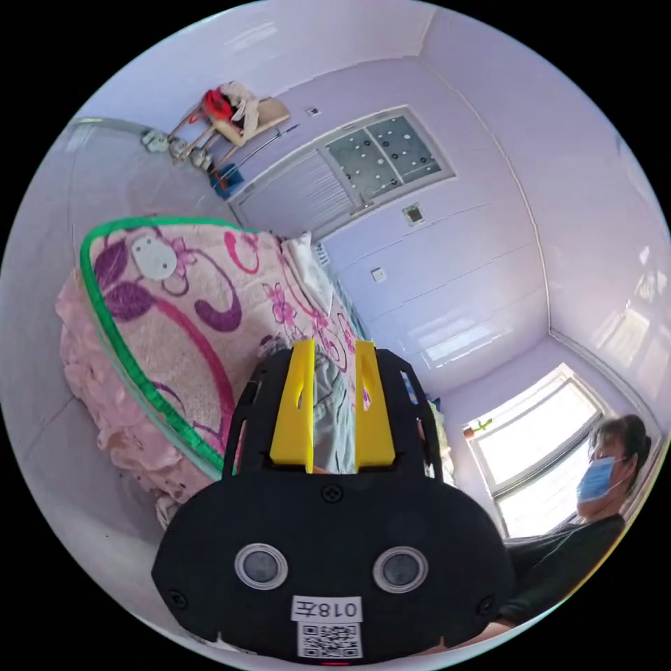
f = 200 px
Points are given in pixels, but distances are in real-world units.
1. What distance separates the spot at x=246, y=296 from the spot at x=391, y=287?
roughly 6.9 ft
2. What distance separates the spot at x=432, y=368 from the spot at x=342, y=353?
roughly 7.1 ft
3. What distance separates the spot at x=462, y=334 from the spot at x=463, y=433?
roughly 4.6 ft
